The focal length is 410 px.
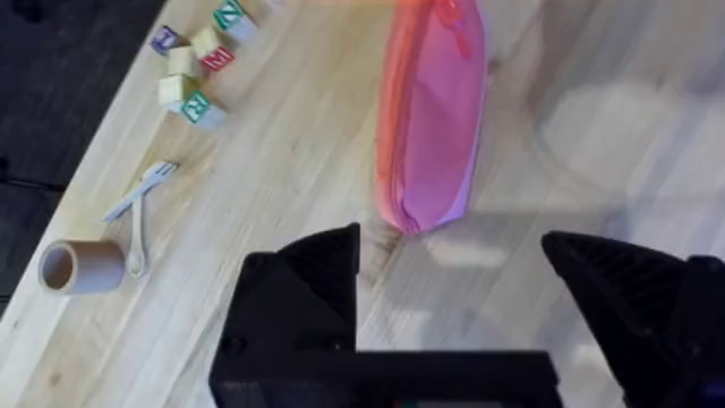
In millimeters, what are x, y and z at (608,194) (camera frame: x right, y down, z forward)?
(204, -12, 338)

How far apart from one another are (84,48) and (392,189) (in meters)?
2.07

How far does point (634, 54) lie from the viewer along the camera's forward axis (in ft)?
1.13

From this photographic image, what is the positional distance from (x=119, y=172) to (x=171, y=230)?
11.2 cm

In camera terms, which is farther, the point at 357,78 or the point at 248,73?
the point at 248,73

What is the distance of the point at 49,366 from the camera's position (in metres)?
0.51

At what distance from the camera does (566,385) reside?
33.0 cm

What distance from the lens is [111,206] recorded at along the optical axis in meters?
0.50

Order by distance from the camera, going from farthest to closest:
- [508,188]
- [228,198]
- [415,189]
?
[228,198] → [508,188] → [415,189]

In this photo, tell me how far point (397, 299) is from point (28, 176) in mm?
2101

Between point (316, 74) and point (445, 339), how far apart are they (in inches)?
11.56

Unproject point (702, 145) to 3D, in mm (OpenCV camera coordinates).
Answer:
(268, -49, 322)

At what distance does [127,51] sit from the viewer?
1732 mm

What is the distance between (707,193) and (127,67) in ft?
6.40

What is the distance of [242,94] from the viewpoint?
18.23 inches

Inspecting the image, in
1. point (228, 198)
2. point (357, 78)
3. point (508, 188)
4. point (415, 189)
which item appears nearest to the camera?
point (415, 189)

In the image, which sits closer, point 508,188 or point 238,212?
point 508,188

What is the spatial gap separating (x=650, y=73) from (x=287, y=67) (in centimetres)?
33.9

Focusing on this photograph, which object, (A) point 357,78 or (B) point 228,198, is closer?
(A) point 357,78

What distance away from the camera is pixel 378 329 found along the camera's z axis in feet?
1.25

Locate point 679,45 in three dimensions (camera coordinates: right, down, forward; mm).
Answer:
(260, -132, 336)

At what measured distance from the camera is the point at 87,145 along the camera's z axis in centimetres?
173.5

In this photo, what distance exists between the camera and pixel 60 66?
185.8 cm
